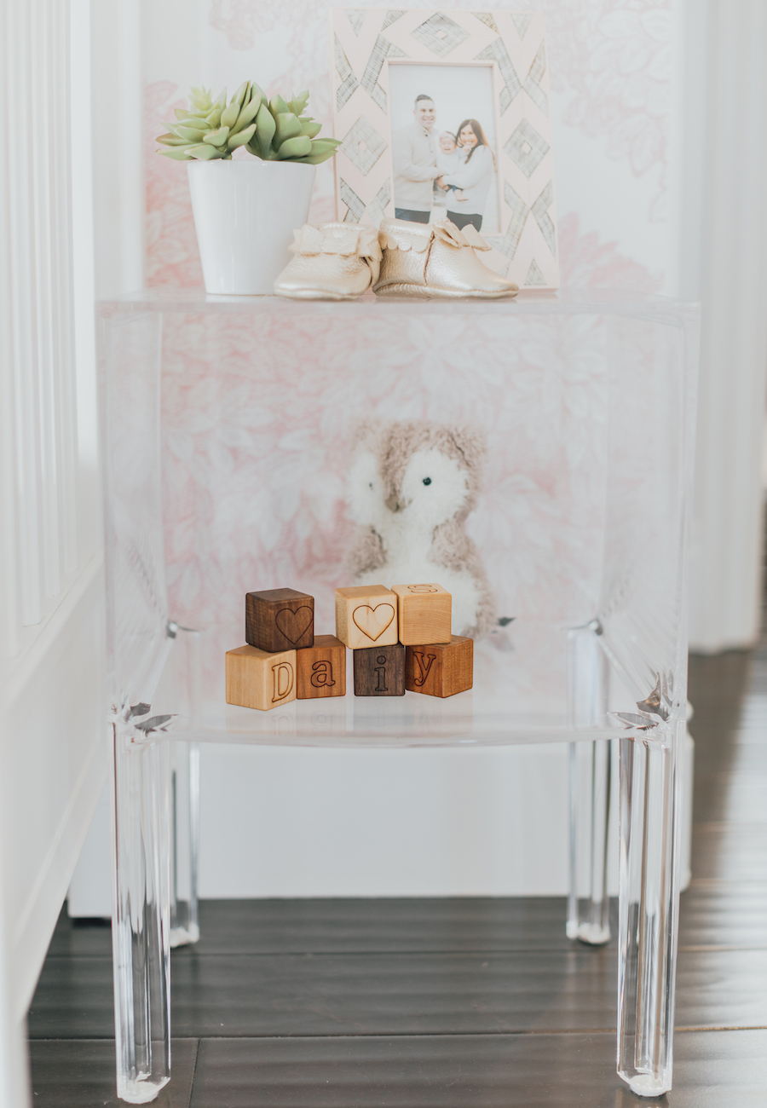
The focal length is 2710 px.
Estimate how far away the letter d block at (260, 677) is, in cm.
200.9
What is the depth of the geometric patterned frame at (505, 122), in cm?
214.6
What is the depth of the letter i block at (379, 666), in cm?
203.1
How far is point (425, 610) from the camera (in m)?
2.047
